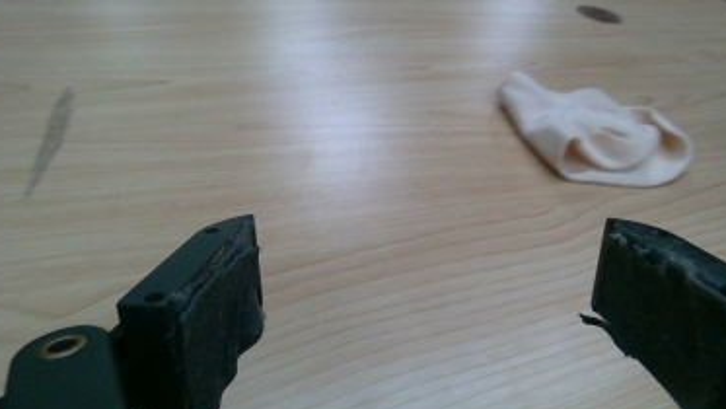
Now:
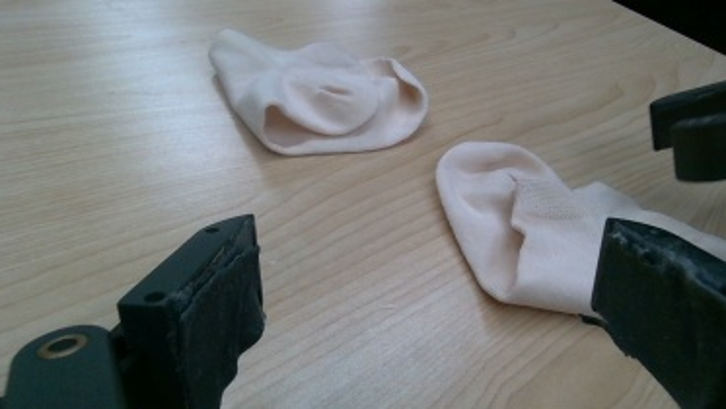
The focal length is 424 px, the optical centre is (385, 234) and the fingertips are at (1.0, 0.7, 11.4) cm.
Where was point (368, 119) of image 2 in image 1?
[641, 160]
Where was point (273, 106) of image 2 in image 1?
[575, 140]
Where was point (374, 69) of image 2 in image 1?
[633, 116]
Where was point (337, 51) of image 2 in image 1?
[605, 98]
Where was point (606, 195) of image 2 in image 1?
out of view
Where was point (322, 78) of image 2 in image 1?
[600, 121]
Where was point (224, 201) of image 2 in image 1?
[531, 208]
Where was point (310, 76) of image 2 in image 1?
[588, 118]
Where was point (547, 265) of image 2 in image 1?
out of view
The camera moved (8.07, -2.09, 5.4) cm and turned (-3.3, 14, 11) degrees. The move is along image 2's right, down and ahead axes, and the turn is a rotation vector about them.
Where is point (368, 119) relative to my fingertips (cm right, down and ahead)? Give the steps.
In image 1: (641, 160)
Lens distortion: small
Corrected for the turn = (641, 160) rotated by (3.3, -14, -11) degrees = (500, 109)
Shift in x = 500 - 368 = 132 px
Pixels from centre = 500 - 385 = 115 px
Depth = (focal length · move right - pixels from centre · move ahead) / shift = (424 · 8.07 - 115 · 5.4) / 132 = (3421.68 - 621) / 132 = 2800.68 / 132 = 21.2 cm
Right of the camera = (x - centre x) · depth / focal length = (368 - 385) · 21.2 / 424 = -0.8 cm
Down from the camera = (y - centre y) · depth / focal length = (119 - 234) · 21.2 / 424 = -5.8 cm
From the fingertips = (right, down, depth) - fingertips = (-0.8, -5.8, 21.2) - (1.0, 0.7, 11.4) = (-1.8, -6.5, 9.8) cm
Would the fingertips close on that exact spot? no
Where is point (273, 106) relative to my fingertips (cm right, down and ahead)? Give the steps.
In image 1: (575, 140)
Lens distortion: small
Corrected for the turn = (575, 140) rotated by (3.3, -14, -11) degrees = (441, 98)
Shift in x = 441 - 273 = 168 px
Pixels from centre = 441 - 385 = 56 px
Depth = (focal length · move right - pixels from centre · move ahead) / shift = (424 · 8.07 - 56 · 5.4) / 168 = (3421.68 - 302.4) / 168 = 3119.28 / 168 = 18.6 cm
Right of the camera = (x - centre x) · depth / focal length = (273 - 385) · 18.6 / 424 = -4.9 cm
Down from the camera = (y - centre y) · depth / focal length = (106 - 234) · 18.6 / 424 = -5.6 cm
From the fingertips = (right, down, depth) - fingertips = (-4.9, -5.6, 18.6) - (1.0, 0.7, 11.4) = (-5.9, -6.3, 7.2) cm
Would the fingertips close on that exact spot? no
